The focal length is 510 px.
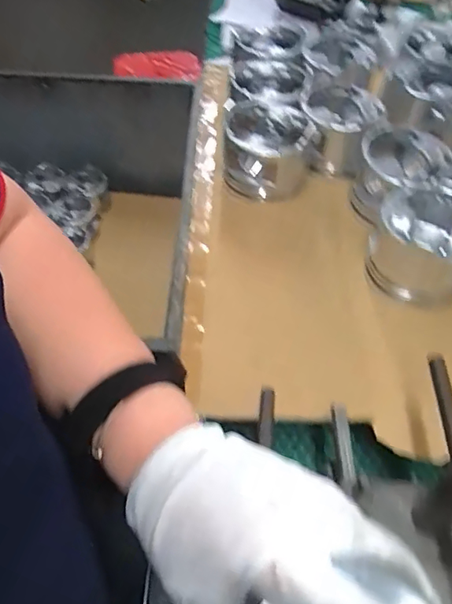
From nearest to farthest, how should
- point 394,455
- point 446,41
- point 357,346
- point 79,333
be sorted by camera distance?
point 79,333
point 394,455
point 357,346
point 446,41

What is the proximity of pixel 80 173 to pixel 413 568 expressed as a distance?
130.9 centimetres

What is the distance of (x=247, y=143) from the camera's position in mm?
574

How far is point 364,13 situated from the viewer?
3.381ft

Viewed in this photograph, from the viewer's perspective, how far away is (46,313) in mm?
311

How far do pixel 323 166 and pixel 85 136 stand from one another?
87.6 cm

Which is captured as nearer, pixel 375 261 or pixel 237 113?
pixel 375 261

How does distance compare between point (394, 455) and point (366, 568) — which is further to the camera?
point (394, 455)

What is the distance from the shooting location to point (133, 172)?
135.3 centimetres

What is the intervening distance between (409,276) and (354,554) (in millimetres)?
318

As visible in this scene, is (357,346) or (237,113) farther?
(237,113)

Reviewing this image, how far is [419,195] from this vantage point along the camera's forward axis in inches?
21.75

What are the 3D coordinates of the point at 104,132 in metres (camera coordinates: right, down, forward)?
(-0.311, -0.433, 1.303)

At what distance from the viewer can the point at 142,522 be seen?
0.930ft

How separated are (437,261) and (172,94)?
89.2 centimetres

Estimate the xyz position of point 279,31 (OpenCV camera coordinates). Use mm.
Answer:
(84, -423, 786)

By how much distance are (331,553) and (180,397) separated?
0.12 m

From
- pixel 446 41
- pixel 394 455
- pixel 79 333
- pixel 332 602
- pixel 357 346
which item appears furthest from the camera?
pixel 446 41

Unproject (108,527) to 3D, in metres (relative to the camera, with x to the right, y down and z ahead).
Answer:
(-0.068, 0.130, 0.301)

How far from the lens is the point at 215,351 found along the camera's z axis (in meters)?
0.52

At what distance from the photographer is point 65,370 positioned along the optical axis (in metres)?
0.30

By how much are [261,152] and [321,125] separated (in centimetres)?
10.0

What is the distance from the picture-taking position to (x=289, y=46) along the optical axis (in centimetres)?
73.8
